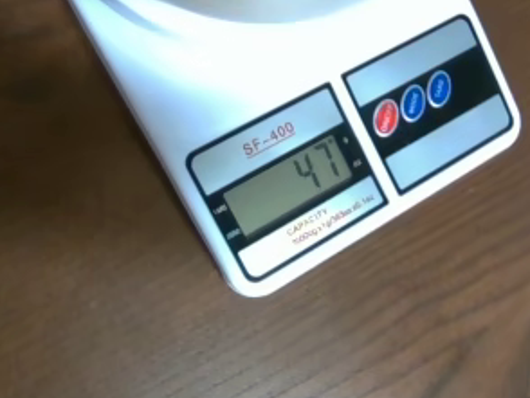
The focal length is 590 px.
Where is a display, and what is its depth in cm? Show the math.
Pixel: (312, 170)
Edges: (234, 215), (341, 155)
Apparent span = √((341 - 234)² + (215 - 155)²) = 123 px
True span ≈ 5.0 cm
Distance from the camera = focal length × true span / apparent span = 590 × 5.0 / 123 = 24.0 cm
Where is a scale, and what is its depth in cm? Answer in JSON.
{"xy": [316, 119], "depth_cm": 23.2}
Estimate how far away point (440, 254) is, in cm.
26.0
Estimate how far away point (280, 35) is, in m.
0.226
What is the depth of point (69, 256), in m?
0.222
